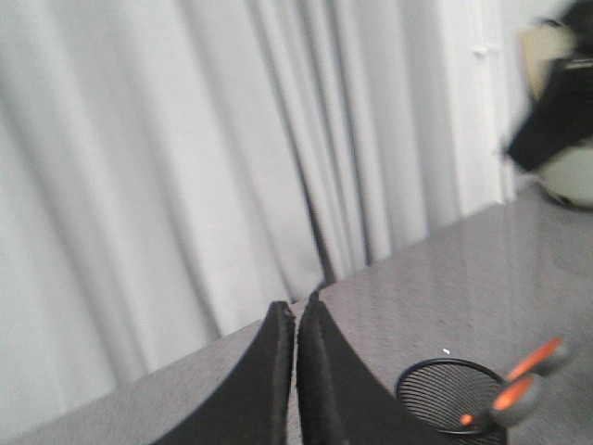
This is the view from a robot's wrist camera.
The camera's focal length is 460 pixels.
Where in the image can you see the curtain? Answer: (x=185, y=166)
How far into the scene is pixel (x=507, y=303), counting from the camera? Answer: Approx. 63.5 cm
If you measured straight from pixel (x=367, y=332) to pixel (x=434, y=351) with a ruler, what would you get? Answer: Approx. 9.8 cm
